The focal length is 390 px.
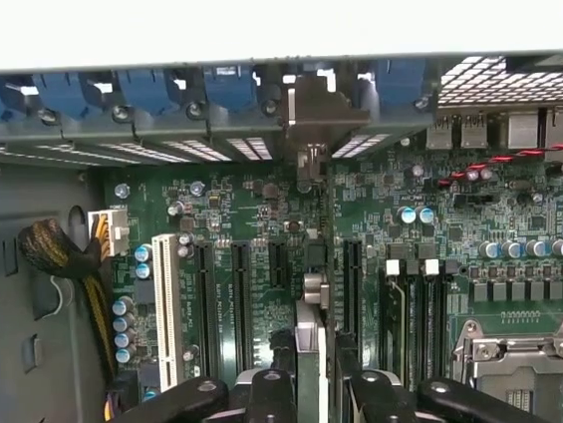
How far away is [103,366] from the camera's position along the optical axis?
21.8cm

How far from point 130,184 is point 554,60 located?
0.645 feet

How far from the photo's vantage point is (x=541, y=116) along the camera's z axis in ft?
0.607

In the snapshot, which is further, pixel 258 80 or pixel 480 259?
pixel 480 259

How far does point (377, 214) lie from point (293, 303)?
68 mm

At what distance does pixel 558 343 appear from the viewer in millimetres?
211

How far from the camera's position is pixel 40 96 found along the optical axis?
9.6 centimetres

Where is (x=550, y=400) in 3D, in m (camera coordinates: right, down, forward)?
(0.153, 0.108, 0.215)

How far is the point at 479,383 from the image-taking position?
215mm

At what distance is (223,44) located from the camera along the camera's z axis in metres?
0.065

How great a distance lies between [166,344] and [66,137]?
0.444ft

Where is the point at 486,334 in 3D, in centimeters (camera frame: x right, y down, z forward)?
(11.6, 6.9, 21.6)

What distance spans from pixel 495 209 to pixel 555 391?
11.0 cm

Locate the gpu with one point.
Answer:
[308, 363]

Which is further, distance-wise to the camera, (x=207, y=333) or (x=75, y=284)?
(x=207, y=333)

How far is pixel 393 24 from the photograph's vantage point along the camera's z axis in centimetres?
6.5

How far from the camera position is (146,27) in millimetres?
65
